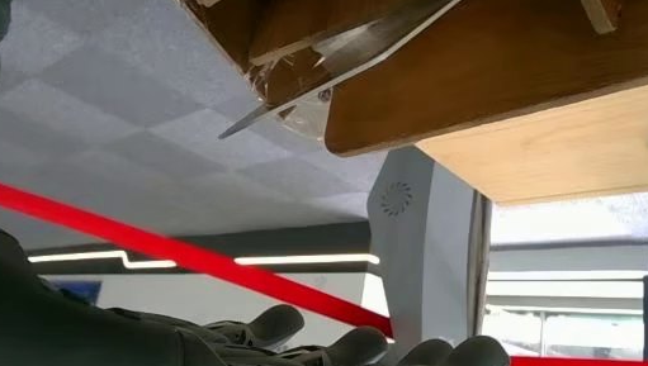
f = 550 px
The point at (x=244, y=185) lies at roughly 328.1 cm from the camera.
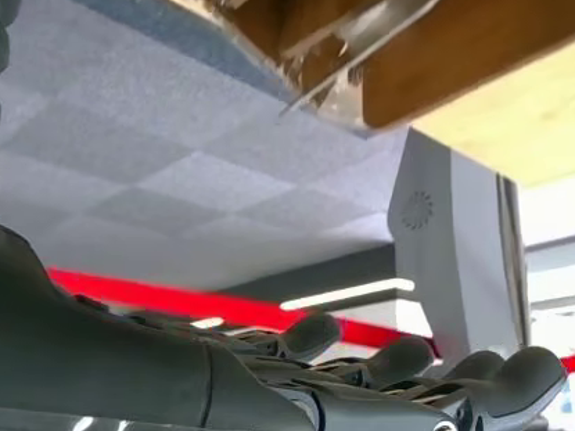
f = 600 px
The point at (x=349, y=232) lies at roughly 331.9 cm from the camera.
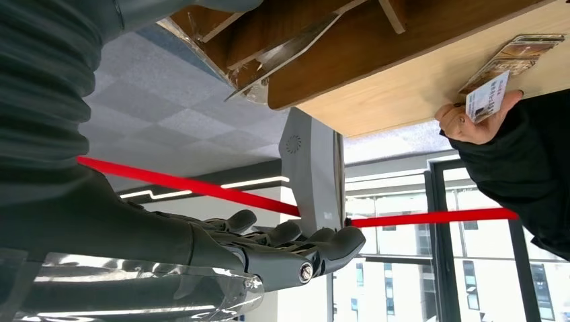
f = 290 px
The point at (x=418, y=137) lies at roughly 276.7 cm from the camera.
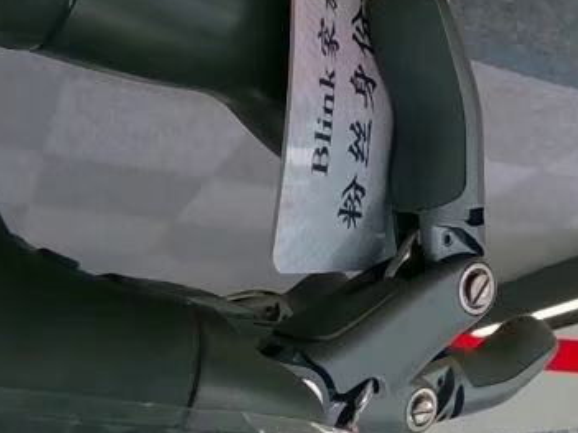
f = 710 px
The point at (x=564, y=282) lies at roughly 364.1 cm from the camera.
